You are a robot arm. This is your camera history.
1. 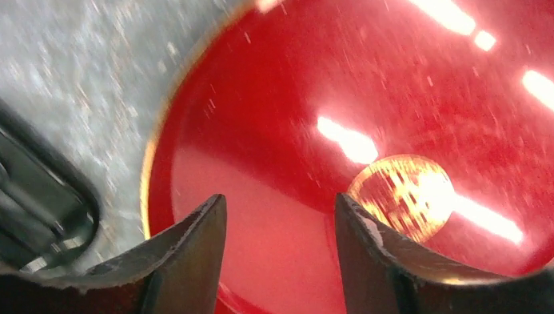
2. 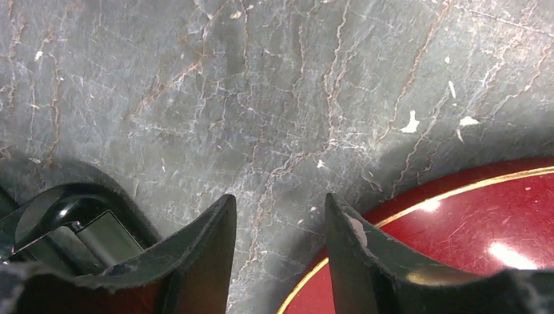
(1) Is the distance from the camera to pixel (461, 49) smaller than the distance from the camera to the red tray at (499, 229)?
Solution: yep
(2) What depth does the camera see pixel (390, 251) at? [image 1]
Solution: about 8.5 cm
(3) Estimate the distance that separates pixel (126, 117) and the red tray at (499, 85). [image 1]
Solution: about 20.4 cm
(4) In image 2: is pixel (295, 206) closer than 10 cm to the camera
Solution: nope
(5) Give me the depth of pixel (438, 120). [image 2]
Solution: about 15.6 cm
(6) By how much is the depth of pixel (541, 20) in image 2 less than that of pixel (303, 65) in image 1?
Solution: 4.2 cm
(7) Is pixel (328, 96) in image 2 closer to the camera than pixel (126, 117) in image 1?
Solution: yep
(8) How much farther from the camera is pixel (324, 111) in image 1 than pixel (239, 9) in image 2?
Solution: 4.2 cm
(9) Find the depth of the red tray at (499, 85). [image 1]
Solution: about 18.6 cm
